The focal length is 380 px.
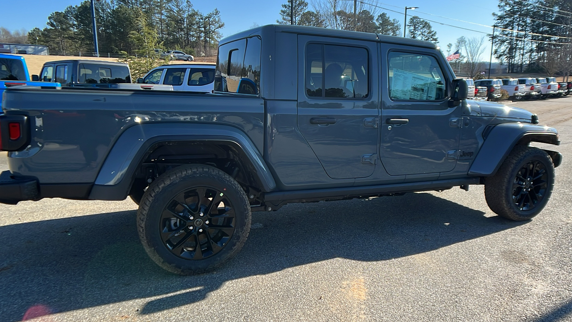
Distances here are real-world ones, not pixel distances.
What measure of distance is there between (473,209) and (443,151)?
1461 millimetres

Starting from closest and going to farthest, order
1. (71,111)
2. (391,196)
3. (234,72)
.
1. (71,111)
2. (234,72)
3. (391,196)

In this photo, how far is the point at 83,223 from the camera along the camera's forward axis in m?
4.21

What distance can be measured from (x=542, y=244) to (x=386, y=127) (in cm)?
198

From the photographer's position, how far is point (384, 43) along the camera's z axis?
3788 mm

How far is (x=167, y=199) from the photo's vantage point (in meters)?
2.92

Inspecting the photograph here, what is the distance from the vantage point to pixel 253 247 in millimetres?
3720

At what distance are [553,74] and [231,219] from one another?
72.0 m

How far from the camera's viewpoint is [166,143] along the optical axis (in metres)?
2.91

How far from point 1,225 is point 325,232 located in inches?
140

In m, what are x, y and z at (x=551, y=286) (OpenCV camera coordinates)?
(2.10, 1.00, 3.06)

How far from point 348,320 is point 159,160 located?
78.3 inches

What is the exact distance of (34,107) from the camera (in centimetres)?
258

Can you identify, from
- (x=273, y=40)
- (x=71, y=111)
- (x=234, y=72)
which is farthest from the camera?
(x=234, y=72)

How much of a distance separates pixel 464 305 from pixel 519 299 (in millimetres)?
454

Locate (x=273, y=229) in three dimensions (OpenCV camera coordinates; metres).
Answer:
(-0.14, 0.76, 4.19)

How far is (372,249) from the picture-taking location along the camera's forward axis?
3701 millimetres

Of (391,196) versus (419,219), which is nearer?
(419,219)

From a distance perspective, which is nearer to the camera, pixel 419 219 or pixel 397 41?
pixel 397 41

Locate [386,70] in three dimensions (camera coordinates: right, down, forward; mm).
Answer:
(994, -899, 3785)

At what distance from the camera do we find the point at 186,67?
1168 centimetres

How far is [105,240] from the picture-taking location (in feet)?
12.2

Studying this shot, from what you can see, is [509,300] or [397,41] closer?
[509,300]
